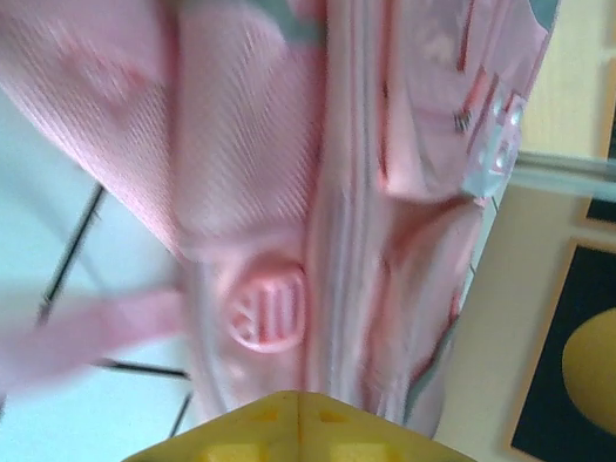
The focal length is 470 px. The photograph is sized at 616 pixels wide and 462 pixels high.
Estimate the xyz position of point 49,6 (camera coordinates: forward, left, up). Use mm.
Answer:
(126, 72, 62)

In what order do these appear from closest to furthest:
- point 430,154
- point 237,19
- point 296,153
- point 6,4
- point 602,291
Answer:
point 6,4 < point 237,19 < point 296,153 < point 430,154 < point 602,291

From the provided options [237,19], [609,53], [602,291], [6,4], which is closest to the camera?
[6,4]

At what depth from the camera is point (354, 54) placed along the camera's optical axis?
179mm

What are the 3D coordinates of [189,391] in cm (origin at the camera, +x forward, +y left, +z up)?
(24.5, 6.4, -8.7)

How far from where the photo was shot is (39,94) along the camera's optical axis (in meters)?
0.132

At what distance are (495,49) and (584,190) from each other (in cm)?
53.3

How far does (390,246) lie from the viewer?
0.215 meters

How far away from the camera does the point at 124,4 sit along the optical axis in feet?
0.458

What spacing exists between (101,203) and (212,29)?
3.13 inches

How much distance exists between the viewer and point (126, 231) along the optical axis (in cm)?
19.1

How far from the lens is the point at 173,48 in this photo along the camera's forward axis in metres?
0.154

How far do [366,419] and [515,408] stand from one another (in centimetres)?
68.4

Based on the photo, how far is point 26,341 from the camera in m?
0.166

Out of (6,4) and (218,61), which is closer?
(6,4)

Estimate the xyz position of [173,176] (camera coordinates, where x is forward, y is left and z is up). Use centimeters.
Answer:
(16.4, 4.8, 1.9)

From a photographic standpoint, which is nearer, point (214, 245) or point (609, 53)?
point (214, 245)

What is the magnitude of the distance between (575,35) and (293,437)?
0.560 m

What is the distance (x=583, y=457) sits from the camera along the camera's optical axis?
24.03 inches

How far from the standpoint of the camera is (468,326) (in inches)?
28.31

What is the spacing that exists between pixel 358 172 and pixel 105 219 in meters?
0.103
